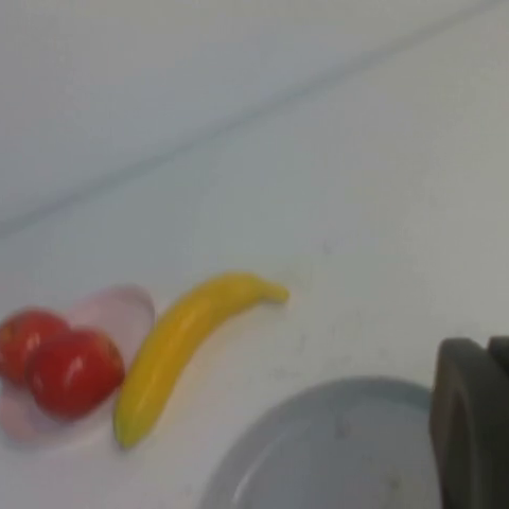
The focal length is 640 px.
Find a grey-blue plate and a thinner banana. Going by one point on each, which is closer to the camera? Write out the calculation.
Grey-blue plate: pixel (328, 456), depth ≈ 41.5 cm
Thinner banana: pixel (181, 345), depth ≈ 53.1 cm
Depths: 41.5 < 53.1
Closer: grey-blue plate
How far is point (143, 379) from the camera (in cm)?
51.4
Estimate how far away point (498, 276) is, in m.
0.441
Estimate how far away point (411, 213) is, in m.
0.533
